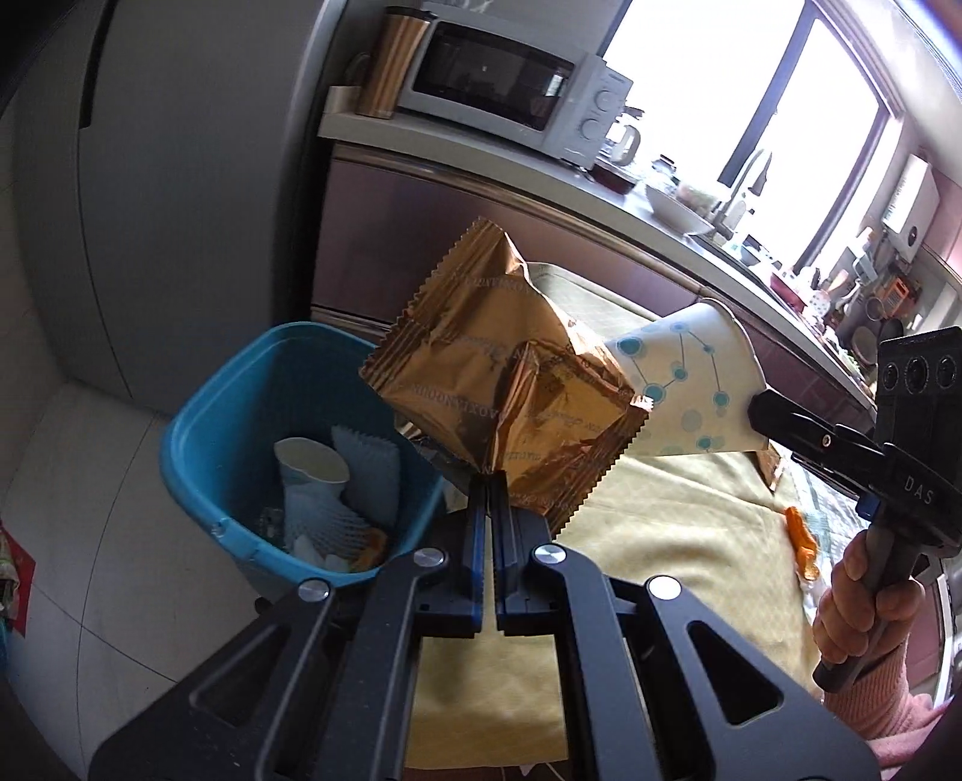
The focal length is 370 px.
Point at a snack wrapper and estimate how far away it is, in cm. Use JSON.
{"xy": [505, 381], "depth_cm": 10.9}
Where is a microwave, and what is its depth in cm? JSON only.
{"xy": [489, 74], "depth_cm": 50.7}
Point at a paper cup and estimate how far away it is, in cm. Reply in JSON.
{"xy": [692, 361], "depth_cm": 14.3}
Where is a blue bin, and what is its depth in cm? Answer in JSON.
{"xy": [292, 383], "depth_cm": 31.5}
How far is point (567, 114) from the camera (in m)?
0.53
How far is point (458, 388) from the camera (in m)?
0.11
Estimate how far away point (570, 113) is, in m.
0.53
